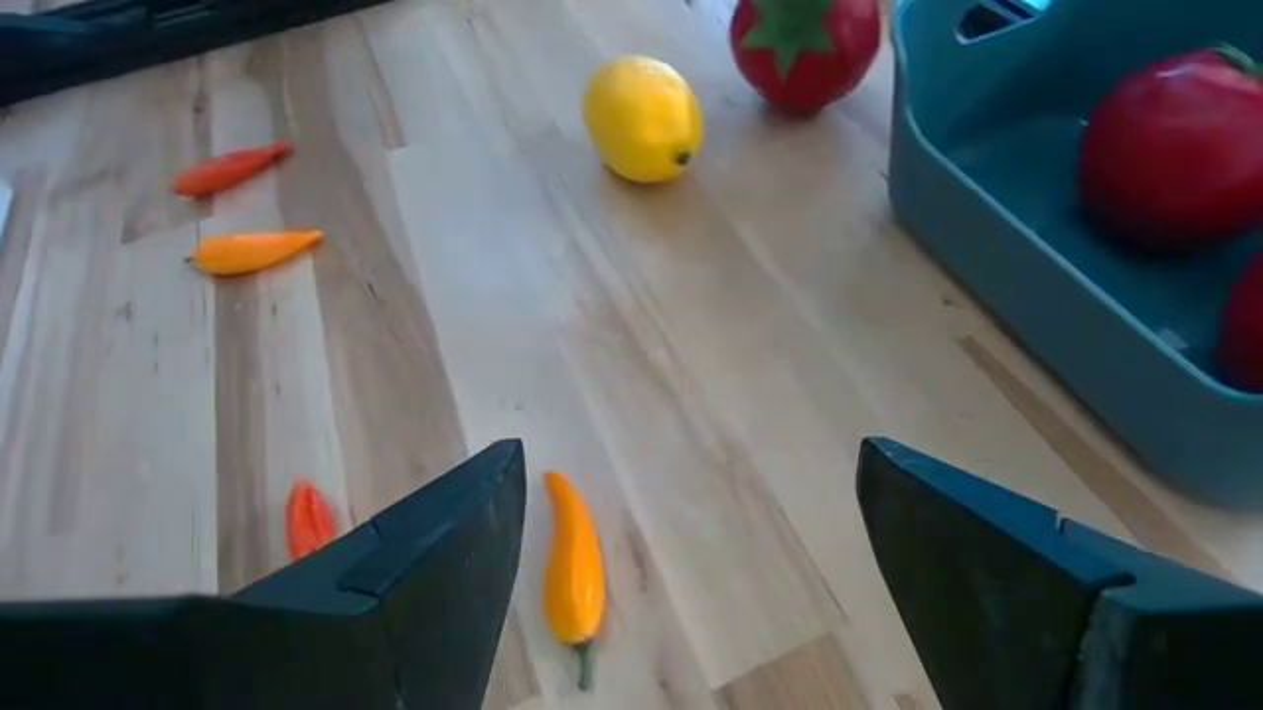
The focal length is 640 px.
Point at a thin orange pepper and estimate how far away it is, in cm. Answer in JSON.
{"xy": [225, 170], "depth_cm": 32.3}
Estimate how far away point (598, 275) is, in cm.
27.1
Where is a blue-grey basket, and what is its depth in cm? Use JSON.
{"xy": [1112, 314], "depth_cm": 17.9}
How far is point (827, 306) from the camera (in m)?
0.252
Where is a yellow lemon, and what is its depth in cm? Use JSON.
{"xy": [642, 111], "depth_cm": 27.3}
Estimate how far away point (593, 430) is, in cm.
22.7
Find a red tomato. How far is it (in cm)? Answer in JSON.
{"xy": [1173, 137], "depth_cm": 21.3}
